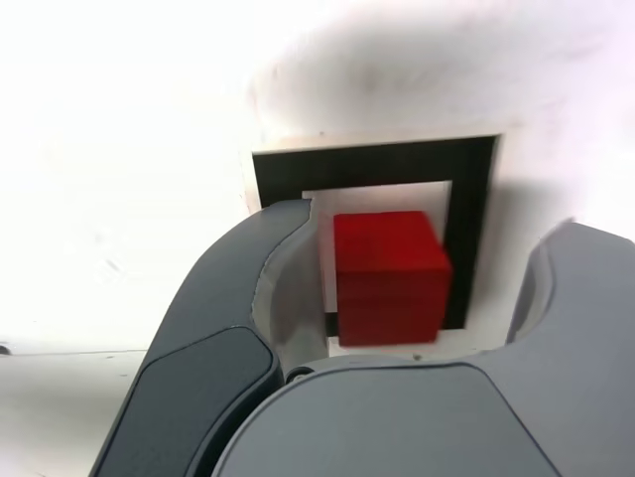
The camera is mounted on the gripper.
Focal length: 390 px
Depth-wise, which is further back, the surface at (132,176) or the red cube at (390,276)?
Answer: the surface at (132,176)
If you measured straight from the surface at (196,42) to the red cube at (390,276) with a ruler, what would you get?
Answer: 104 mm
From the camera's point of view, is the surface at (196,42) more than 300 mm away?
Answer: no
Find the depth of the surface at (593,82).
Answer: 136 mm
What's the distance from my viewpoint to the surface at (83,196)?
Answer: 164 mm
